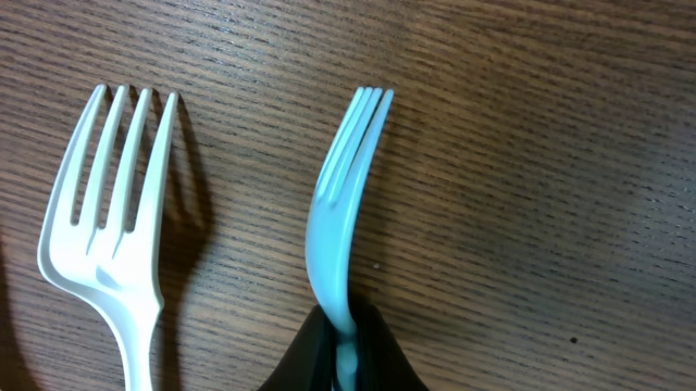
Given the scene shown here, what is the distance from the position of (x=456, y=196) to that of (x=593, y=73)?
3.9 centimetres

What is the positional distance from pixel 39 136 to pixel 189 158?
0.040 meters

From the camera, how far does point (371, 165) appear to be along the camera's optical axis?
86mm

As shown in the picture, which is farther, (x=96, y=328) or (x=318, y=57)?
(x=96, y=328)

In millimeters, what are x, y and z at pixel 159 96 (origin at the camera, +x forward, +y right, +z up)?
(85, -46, 24)

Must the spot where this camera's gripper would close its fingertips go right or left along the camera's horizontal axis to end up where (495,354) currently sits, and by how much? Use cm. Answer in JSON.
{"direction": "right", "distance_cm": 4.2}

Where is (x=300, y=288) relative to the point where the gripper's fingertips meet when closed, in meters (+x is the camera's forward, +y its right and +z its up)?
(0.002, -0.012, 0.008)

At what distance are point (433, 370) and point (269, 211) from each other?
6.6 centimetres

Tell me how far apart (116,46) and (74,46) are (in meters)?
0.011

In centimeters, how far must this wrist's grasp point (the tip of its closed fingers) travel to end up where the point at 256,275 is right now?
2.7

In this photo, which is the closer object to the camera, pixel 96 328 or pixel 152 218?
pixel 152 218

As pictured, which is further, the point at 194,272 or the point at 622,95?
the point at 194,272

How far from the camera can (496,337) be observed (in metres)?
0.097

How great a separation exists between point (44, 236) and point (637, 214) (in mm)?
140

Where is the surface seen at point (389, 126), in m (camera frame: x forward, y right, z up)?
(0.083, 0.010, 0.016)

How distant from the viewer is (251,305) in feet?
0.328

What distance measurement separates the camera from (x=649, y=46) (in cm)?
7.4

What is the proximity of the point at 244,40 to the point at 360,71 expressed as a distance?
2.7cm

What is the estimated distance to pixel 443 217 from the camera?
0.088 meters

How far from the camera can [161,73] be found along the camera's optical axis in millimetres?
83

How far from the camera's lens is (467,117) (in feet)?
0.266

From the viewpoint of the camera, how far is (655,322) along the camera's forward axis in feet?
0.303

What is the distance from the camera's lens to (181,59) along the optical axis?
8.2 cm

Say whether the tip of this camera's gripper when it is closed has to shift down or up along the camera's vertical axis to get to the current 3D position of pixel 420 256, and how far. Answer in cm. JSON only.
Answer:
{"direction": "up", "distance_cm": 1.8}

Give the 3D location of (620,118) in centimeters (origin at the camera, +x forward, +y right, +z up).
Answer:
(7.8, 6.1, 1.7)
